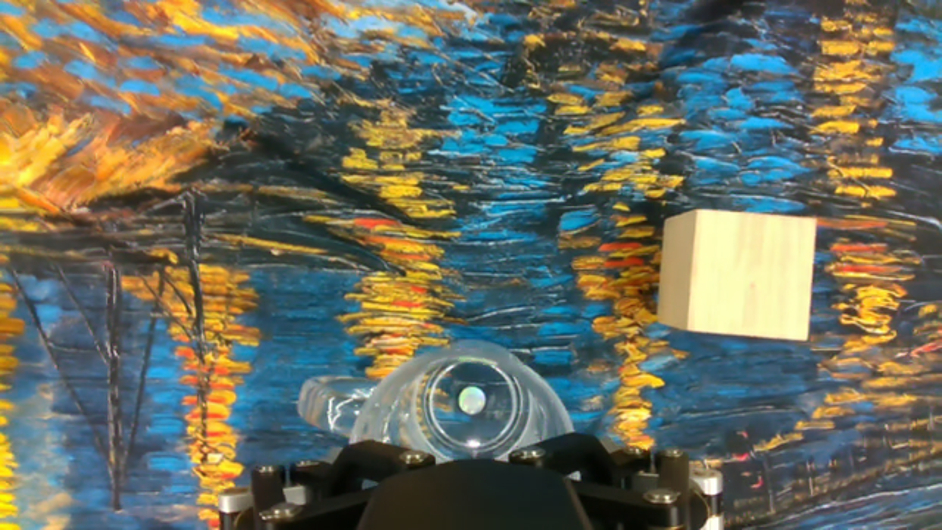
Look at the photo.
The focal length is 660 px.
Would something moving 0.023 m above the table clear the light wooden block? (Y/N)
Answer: N
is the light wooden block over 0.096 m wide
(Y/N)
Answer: N
